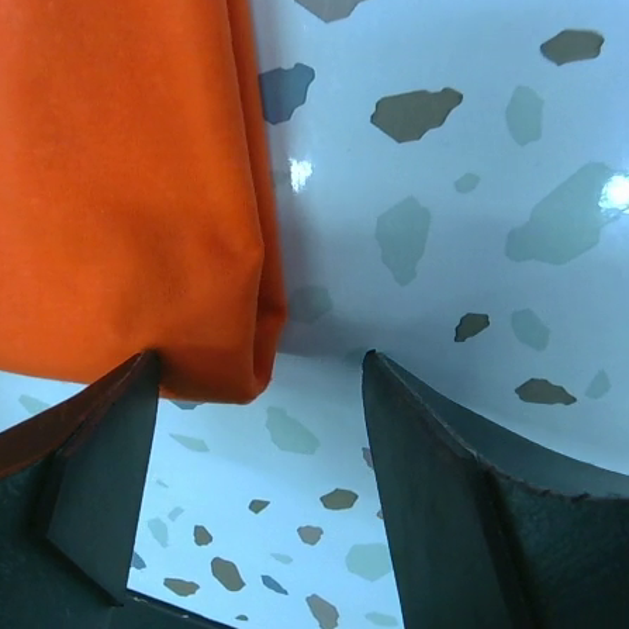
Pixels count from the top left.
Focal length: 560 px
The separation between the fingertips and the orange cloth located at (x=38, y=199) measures seventy-three millimetres.
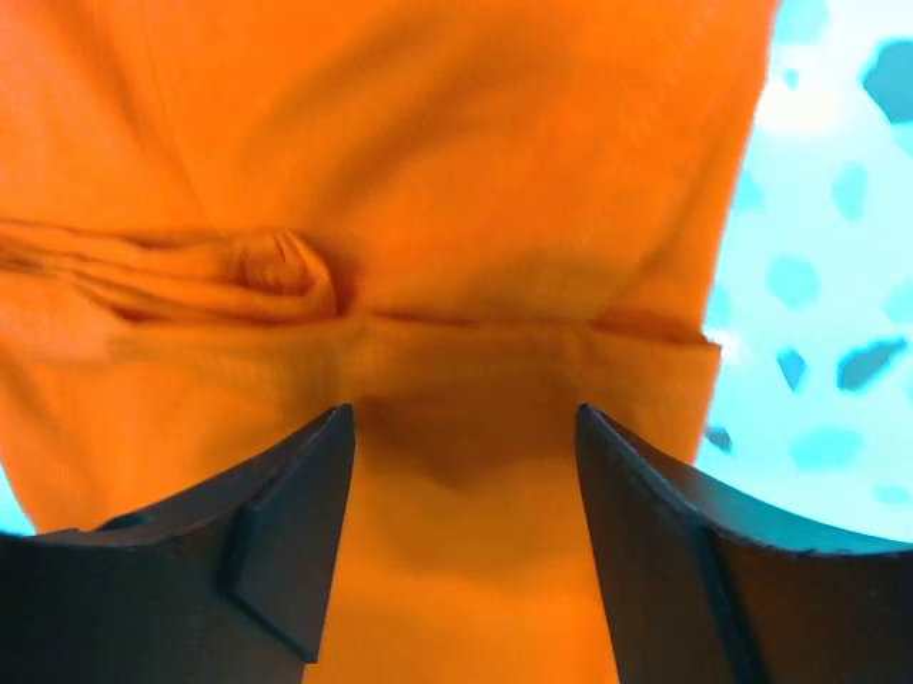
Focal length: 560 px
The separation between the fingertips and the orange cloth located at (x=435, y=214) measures fifty-three millimetres.
